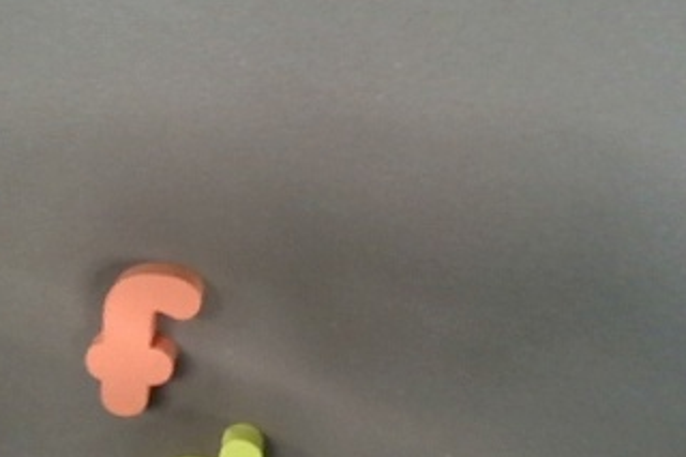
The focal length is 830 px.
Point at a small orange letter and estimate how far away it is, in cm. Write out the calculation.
Pixel: (129, 359)
Edges: (109, 409), (168, 264)
Size in the image = √((168 - 109)² + (409 - 264)²) = 157 px
Real size ≈ 3.1 cm
Depth = focal length · real size / size in the image = 830 · 3.1 / 157 = 16.4 cm
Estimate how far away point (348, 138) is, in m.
0.153
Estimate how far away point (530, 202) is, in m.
0.155
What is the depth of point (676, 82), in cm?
14.8
